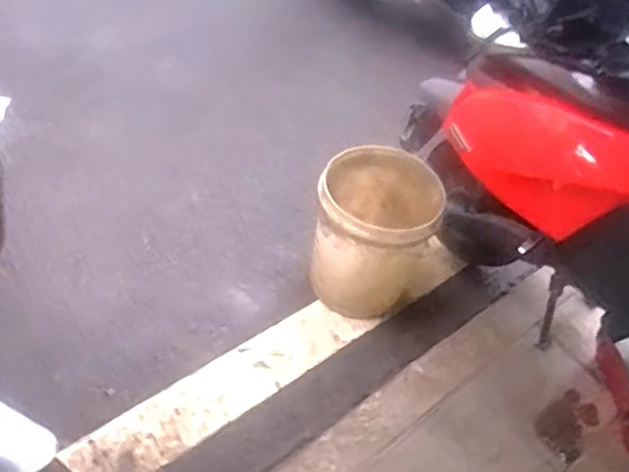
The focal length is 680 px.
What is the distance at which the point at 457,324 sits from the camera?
5.751 ft

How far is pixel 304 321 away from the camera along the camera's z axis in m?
1.720

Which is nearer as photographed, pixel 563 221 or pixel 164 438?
pixel 164 438

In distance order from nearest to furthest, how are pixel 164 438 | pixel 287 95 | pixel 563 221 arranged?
pixel 164 438 < pixel 563 221 < pixel 287 95

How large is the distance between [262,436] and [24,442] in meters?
0.701

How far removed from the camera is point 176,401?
1.519 m

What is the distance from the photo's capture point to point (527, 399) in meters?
1.592

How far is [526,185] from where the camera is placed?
1.668 meters

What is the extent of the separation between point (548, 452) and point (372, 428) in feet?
1.296

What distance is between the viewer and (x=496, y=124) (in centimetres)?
163.3

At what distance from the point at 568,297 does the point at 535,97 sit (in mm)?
522

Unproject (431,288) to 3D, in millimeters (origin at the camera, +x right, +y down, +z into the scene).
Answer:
(318, 144, 1841)

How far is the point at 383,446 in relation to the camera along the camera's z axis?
150.2 centimetres

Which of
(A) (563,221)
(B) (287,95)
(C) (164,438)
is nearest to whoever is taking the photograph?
(C) (164,438)

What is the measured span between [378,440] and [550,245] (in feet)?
2.214

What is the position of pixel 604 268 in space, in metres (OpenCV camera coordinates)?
(0.716, 0.081, 1.670)

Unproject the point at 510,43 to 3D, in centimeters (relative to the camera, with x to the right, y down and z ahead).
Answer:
(42.1, -41.4, 145.9)

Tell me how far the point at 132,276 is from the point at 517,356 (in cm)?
99.0

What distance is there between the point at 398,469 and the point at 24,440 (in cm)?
83.5

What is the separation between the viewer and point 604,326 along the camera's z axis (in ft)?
5.450

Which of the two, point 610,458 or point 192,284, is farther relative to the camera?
point 192,284

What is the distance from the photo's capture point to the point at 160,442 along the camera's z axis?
1.456 metres

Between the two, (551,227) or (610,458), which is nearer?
(610,458)
